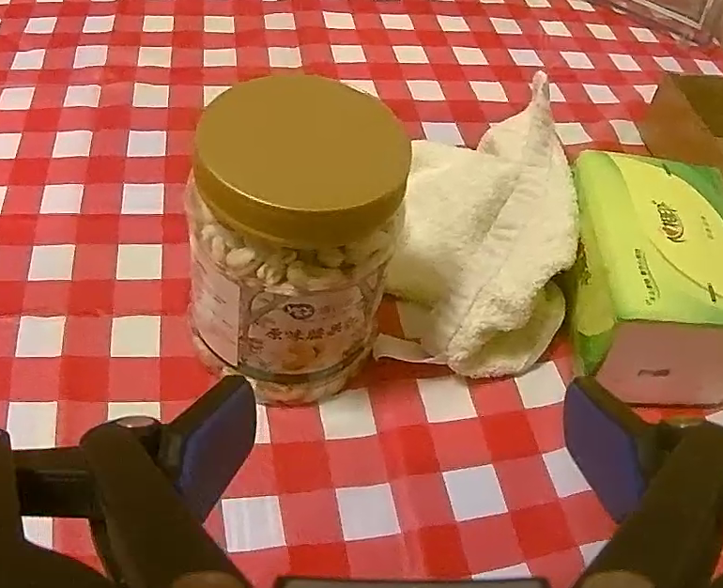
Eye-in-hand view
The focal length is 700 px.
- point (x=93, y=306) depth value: 0.382m
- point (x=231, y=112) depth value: 0.295m
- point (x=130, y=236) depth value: 0.418m
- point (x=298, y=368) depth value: 0.340m
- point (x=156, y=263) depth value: 0.408m
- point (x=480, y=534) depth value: 0.324m
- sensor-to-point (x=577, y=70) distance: 0.598m
